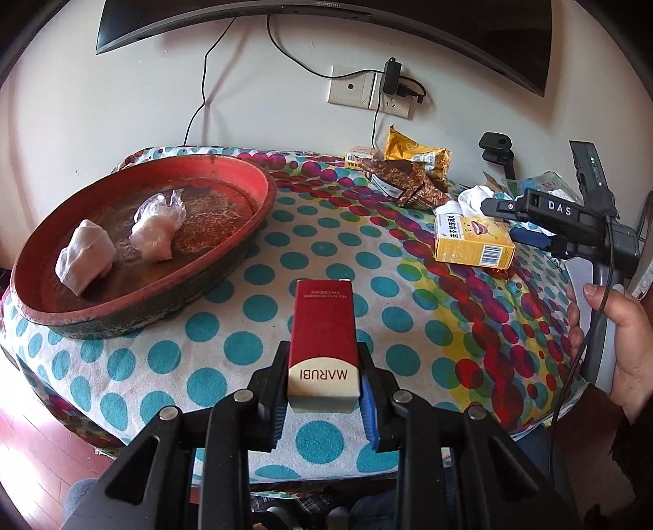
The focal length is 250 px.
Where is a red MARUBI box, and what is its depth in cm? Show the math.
Position in the image: (323, 338)
Opposite edges: (290, 340), (356, 341)
Span in the image = √((356 - 290)² + (341 - 340)²) = 66 px
True span ≈ 2.8 cm
Distance = focal length · true span / span in the image = 250 · 2.8 / 66 = 10.6 cm
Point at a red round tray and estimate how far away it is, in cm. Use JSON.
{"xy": [229, 171], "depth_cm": 30.8}
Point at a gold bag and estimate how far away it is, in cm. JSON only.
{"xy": [416, 155], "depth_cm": 31.3}
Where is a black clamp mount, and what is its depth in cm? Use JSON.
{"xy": [496, 149], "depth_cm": 38.5}
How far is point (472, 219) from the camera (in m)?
0.24
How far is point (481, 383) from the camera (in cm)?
14.2
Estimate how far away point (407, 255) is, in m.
0.24
